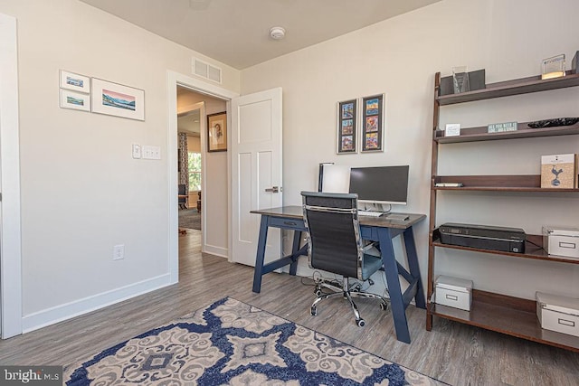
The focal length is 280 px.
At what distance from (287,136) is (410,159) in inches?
55.2

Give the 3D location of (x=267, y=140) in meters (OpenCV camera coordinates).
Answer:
(-0.26, -0.60, 3.20)

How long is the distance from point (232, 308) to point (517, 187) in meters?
2.25

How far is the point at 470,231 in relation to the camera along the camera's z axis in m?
1.84

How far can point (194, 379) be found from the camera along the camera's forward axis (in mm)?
1478

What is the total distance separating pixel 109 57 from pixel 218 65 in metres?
1.23

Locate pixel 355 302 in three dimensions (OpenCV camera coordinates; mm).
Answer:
(590, 985, 2500)

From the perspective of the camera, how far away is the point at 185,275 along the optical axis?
313 centimetres

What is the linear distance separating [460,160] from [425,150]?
0.27 meters

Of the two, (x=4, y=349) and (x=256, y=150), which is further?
(x=256, y=150)

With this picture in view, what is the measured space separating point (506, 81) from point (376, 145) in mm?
1008

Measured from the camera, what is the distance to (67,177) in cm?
215

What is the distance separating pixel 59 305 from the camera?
2.12 metres

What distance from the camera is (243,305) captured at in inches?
93.1

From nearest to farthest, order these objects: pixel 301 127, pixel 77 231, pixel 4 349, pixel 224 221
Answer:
pixel 4 349
pixel 77 231
pixel 301 127
pixel 224 221

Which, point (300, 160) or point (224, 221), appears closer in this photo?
point (300, 160)

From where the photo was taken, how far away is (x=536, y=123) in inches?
66.8

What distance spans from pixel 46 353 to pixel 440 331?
257 centimetres

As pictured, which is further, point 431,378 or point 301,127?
point 301,127

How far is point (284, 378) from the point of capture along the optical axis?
148cm

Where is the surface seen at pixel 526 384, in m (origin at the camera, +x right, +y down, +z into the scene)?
(1.23, 0.99, 1.44)

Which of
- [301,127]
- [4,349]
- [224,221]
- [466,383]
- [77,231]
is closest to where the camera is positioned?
[466,383]

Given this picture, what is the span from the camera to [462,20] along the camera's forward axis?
7.05ft
